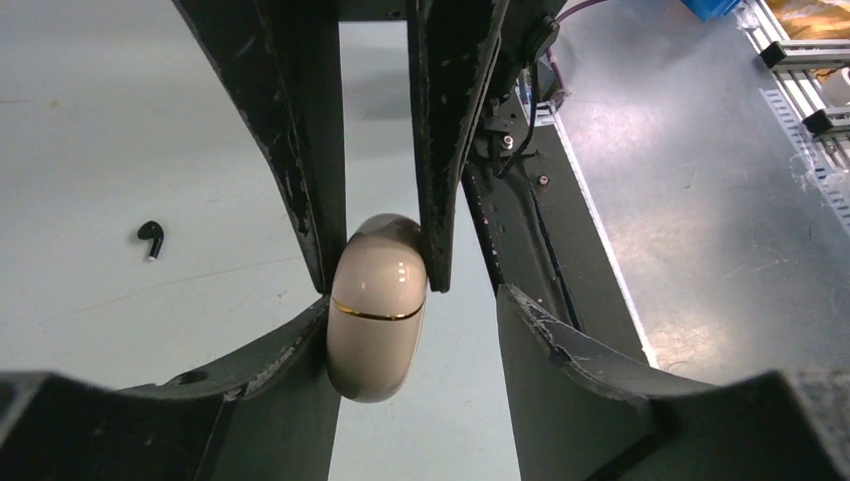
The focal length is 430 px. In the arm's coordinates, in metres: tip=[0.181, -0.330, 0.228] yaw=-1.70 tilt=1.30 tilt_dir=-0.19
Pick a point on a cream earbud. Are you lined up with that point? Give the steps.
Cream earbud: pixel (379, 290)
Going straight down, the gripper lands at: (423, 296)
Gap right in the picture ≈ -0.018 m
Gap up in the picture ≈ -0.014 m
Picture right, in the arm's axes = (cos(yaw), sin(yaw)) = (cos(-1.70), sin(-1.70)) = (-0.129, -0.992)
Picture up, in the arm's axes = (-sin(yaw), cos(yaw)) = (0.992, -0.129)
Move = gap right * picture right + gap up * picture up = -0.018 * (-0.129, -0.992) + (-0.014) * (0.992, -0.129) = (-0.012, 0.020) m
New position = tip + move = (0.181, -0.330) + (-0.012, 0.020) = (0.169, -0.310) m
Length of the move = sqrt((-0.012)^2 + 0.020^2) = 0.023 m
Lined up (within 0.02 m)? 0.023 >= 0.02, so no
